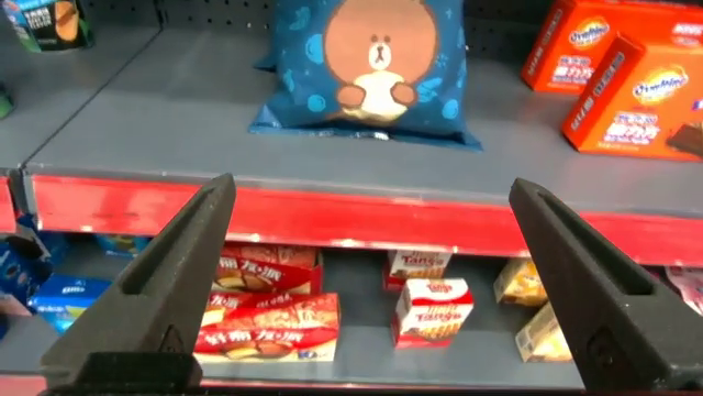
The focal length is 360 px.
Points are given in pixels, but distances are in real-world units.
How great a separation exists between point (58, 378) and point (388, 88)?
26.1cm

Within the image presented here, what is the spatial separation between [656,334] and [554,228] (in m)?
0.035

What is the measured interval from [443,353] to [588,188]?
422mm

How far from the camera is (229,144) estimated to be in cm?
29.9

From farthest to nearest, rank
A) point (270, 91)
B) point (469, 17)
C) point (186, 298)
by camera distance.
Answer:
point (469, 17) > point (270, 91) > point (186, 298)

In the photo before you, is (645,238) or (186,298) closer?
(186,298)

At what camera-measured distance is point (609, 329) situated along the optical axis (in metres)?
0.078

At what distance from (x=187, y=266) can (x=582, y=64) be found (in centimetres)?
46.6

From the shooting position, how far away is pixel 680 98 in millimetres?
305

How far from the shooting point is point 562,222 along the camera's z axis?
0.103 meters

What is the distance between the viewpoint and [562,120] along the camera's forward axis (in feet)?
1.263

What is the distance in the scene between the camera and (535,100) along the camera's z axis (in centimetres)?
41.5

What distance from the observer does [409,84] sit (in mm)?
280

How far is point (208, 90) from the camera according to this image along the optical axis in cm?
36.1

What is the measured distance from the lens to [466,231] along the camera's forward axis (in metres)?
0.293

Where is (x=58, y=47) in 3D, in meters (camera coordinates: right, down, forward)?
(-0.320, -0.165, 0.387)

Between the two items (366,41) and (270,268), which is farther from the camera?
(270,268)

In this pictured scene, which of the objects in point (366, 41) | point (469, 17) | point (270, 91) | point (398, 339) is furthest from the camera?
point (398, 339)

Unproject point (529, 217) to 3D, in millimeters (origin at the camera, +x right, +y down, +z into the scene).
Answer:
(56, 6, 113)

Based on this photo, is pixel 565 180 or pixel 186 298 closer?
pixel 186 298

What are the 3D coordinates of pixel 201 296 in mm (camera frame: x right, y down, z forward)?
(-40, 26, 95)

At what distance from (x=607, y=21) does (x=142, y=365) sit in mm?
480

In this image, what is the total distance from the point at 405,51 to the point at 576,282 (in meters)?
0.224
